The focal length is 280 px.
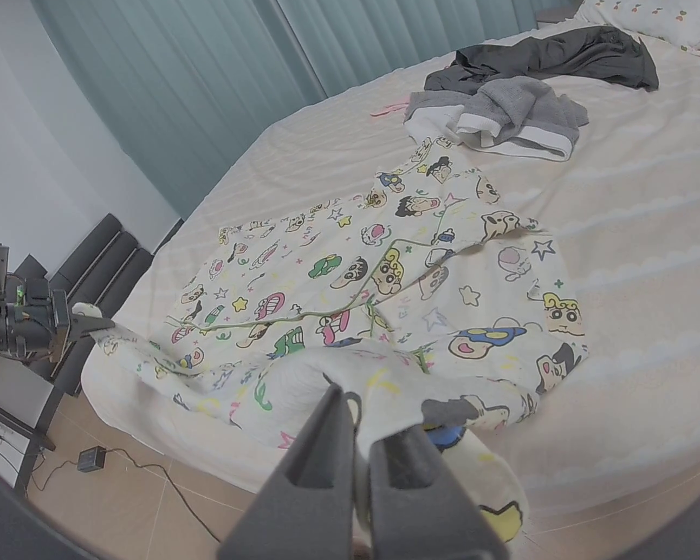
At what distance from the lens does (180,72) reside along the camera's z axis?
131.3cm

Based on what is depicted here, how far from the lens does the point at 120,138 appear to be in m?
1.646

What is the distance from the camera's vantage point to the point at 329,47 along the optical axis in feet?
3.903

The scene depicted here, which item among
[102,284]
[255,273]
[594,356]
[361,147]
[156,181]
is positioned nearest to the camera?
[594,356]

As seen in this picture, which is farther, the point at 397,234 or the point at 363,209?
the point at 363,209

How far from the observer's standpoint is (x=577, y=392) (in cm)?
16.5

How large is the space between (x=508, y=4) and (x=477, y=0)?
0.604ft

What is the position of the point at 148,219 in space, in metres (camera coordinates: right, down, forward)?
(-1.682, -0.449, 1.993)

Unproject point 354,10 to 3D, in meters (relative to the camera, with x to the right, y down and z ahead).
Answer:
(0.021, -1.351, 1.021)

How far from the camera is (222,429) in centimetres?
28.3

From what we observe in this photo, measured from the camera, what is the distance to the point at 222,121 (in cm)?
158.5

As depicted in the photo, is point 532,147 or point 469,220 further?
point 532,147

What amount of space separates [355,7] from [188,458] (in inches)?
69.64

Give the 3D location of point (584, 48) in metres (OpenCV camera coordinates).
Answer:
(0.511, -0.471, 0.356)

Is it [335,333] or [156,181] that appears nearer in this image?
[335,333]

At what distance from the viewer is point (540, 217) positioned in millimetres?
273

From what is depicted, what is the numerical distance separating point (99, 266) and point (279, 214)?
187.1 cm

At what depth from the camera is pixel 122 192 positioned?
174.8cm

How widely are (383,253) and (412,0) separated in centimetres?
150.5

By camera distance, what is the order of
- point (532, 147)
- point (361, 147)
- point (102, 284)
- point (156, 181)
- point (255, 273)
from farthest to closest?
1. point (156, 181)
2. point (102, 284)
3. point (361, 147)
4. point (255, 273)
5. point (532, 147)

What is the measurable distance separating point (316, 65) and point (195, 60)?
2.597 feet

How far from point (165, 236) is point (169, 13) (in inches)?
68.14

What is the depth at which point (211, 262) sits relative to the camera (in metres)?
0.548
